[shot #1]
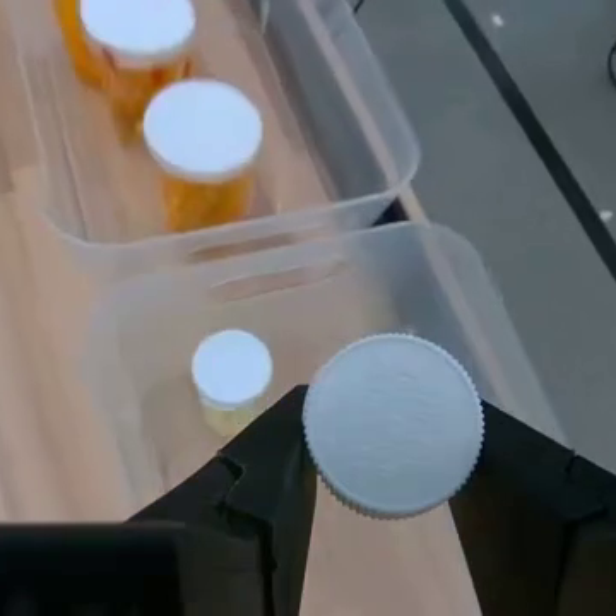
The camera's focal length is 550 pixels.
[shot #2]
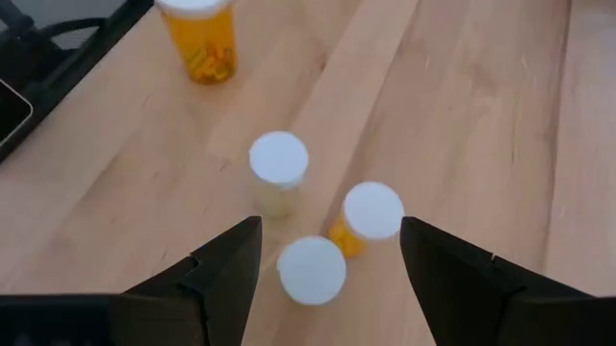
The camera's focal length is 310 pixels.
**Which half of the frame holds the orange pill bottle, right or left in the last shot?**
left

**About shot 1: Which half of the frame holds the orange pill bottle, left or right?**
left

